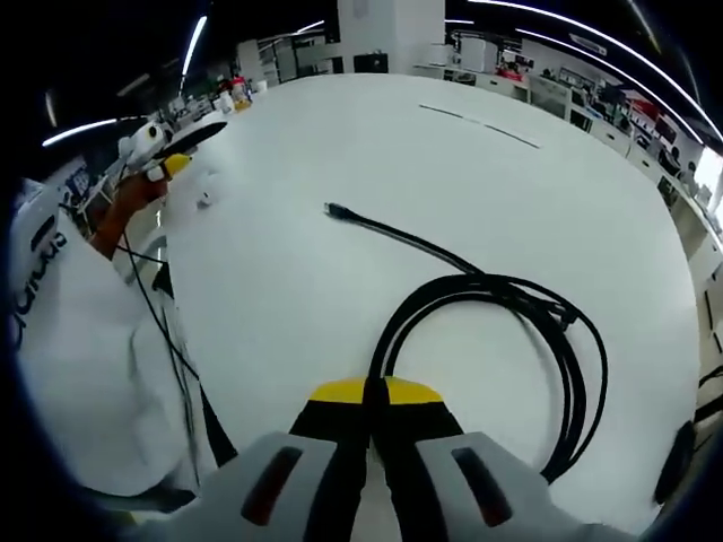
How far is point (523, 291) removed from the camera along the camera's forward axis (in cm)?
14.8

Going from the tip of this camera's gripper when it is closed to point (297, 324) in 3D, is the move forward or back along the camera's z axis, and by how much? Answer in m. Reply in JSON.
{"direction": "forward", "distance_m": 0.030}

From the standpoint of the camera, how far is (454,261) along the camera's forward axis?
181 mm

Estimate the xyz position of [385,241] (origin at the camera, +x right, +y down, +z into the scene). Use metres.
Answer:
(0.009, -0.029, 0.199)

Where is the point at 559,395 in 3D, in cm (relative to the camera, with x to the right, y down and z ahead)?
(12.6, 8.2, 11.0)

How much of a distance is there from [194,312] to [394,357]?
0.576 feet

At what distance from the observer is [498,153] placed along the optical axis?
0.991ft

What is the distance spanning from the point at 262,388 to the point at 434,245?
0.166 meters

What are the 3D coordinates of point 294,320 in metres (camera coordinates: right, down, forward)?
(-0.057, 0.031, 0.160)

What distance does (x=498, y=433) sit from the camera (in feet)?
0.344

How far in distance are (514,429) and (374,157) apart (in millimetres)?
327

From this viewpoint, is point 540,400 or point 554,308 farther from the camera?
point 554,308

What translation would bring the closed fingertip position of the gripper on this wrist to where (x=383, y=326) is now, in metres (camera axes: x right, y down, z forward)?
(-0.006, -0.022, 0.026)

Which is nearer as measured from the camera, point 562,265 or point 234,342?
point 234,342

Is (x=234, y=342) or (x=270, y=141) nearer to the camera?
(x=234, y=342)

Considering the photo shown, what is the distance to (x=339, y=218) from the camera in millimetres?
219

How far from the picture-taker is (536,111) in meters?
0.581

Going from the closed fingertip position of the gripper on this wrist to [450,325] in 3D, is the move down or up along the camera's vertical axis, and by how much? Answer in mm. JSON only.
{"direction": "up", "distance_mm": 22}

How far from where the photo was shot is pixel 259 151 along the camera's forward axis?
1.176ft

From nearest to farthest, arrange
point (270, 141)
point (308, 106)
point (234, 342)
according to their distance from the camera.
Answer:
point (234, 342) < point (270, 141) < point (308, 106)

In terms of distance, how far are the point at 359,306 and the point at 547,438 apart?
0.531 ft

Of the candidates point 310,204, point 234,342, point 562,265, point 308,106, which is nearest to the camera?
point 234,342

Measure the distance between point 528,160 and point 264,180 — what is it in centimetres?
40.1

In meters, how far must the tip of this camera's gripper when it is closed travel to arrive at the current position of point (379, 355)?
0.014

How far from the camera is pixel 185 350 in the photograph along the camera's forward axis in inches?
5.65

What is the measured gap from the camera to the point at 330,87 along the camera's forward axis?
0.769 metres

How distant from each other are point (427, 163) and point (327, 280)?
0.206 m
